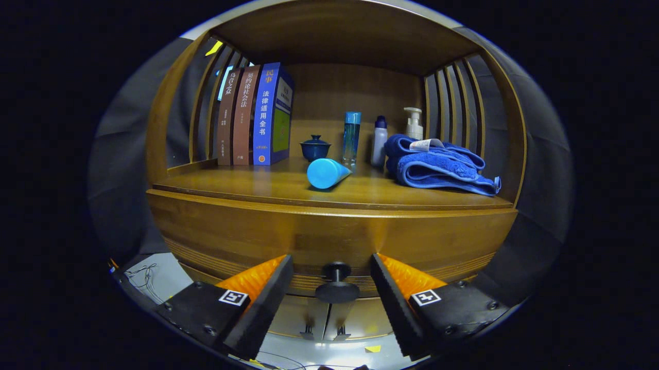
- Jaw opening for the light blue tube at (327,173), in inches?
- About 1.4 inches.
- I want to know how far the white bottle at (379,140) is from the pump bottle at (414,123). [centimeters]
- About 11.7 centimeters.
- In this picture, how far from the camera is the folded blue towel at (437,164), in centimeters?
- About 19.0 centimeters.
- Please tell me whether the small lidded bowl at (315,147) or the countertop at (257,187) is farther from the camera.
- The small lidded bowl.
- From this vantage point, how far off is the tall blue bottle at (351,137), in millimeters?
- About 368 millimeters.
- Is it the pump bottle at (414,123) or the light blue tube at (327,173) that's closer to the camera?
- The light blue tube.
